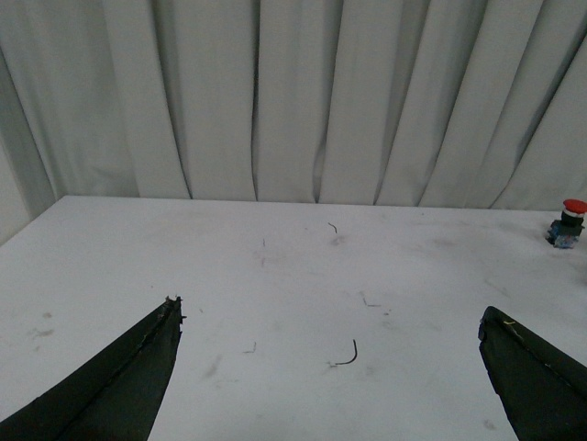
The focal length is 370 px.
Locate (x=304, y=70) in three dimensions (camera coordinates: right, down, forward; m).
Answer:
(0.016, -0.234, 0.550)

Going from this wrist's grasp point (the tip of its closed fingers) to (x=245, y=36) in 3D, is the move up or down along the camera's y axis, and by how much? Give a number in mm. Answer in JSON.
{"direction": "up", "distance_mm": 293}

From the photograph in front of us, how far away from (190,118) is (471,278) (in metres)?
0.500

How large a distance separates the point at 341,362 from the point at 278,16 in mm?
457

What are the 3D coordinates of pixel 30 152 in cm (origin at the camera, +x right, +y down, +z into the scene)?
(-44.2, -12.4, 60.9)

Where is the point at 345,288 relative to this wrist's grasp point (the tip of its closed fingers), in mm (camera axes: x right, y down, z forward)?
(62, 64, 400)

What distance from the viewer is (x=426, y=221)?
0.662 metres

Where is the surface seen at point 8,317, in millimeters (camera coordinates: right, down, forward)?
(-341, 109, 433)

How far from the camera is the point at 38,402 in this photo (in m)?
0.063

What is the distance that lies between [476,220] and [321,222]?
29.0cm

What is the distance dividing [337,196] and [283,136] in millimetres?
157

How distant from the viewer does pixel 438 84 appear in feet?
1.841

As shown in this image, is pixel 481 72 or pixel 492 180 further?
pixel 492 180

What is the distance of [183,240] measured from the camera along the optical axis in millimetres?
585

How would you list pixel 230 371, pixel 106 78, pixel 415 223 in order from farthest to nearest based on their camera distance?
pixel 415 223
pixel 106 78
pixel 230 371

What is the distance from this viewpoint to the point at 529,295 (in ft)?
1.646

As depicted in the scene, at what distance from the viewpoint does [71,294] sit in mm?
472

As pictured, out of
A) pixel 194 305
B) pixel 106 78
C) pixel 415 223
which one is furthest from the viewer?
pixel 415 223

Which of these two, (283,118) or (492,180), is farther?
(492,180)

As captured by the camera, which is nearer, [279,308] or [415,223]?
[279,308]

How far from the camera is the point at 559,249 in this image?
60.2 cm

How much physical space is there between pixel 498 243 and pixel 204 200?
528 millimetres

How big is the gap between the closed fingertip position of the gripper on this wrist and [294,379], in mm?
305

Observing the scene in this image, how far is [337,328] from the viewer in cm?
43.8

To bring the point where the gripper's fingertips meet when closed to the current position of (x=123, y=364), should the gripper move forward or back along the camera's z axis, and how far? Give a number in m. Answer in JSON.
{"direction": "back", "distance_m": 0.029}

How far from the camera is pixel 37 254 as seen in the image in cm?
54.3

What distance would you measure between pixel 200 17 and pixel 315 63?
17.5 cm
